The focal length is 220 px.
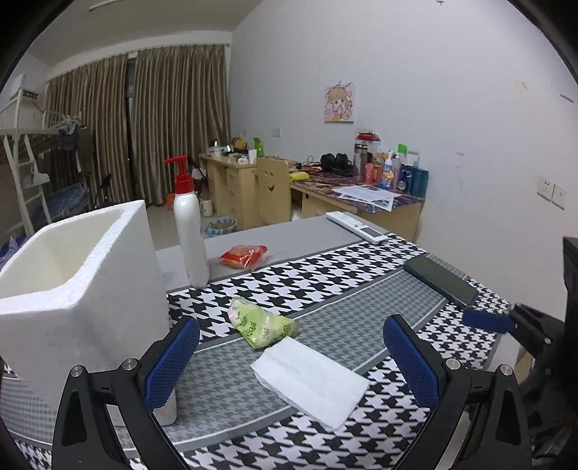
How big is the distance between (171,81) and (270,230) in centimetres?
366.2

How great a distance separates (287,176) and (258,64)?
2.217 meters

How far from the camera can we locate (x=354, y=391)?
0.583ft

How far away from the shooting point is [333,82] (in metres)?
1.260

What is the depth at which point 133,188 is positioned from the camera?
114.77 inches

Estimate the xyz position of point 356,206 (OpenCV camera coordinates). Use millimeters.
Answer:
(227, -155, 739)

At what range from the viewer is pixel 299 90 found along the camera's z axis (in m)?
1.598

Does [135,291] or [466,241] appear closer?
[135,291]

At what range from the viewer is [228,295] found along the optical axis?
0.320 metres

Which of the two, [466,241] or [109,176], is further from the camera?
[109,176]

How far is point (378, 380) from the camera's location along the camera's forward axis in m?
0.199

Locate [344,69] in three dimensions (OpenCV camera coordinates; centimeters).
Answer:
(37.6, -128.3, 113.9)

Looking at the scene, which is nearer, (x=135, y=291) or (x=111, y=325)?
(x=111, y=325)

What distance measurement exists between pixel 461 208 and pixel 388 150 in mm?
543

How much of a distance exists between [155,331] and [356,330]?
234mm

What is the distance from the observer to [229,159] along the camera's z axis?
206.8cm

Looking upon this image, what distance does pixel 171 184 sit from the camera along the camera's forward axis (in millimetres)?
3152
